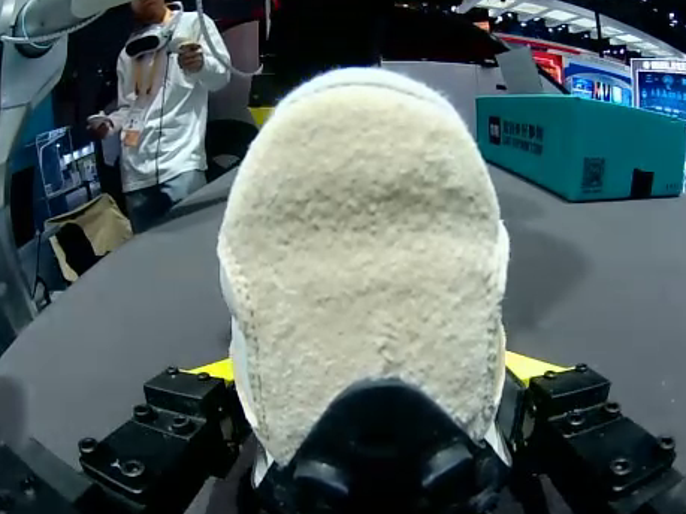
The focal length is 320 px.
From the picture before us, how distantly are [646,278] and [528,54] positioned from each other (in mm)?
711

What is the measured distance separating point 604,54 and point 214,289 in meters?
6.84

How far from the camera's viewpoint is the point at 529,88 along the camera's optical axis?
2.109 ft

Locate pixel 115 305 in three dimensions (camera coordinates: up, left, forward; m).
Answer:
(-0.045, 0.204, 0.228)

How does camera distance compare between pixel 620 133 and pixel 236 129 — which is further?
pixel 236 129

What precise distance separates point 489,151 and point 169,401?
658mm

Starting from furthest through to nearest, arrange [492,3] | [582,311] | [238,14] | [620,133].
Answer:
[492,3] → [238,14] → [620,133] → [582,311]

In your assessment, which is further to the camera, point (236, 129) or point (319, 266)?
point (236, 129)

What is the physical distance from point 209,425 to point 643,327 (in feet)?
0.73

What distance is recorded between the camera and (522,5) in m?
3.45

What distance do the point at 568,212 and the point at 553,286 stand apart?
0.18m

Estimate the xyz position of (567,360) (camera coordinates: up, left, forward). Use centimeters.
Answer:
(-5.6, -11.2, 12.6)

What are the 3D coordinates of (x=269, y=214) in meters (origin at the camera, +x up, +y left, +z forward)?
(0.008, 0.014, 0.060)

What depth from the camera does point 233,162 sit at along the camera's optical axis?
249.5cm

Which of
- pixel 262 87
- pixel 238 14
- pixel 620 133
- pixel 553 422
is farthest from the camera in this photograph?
pixel 238 14

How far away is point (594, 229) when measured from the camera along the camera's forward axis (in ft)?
0.83

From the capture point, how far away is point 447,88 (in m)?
2.20

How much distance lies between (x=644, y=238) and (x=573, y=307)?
0.18m

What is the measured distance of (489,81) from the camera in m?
2.15

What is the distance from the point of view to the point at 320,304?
0.06m

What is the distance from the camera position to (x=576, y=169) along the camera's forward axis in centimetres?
31.1

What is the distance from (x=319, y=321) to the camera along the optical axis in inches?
2.35

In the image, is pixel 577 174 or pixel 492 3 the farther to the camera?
pixel 492 3
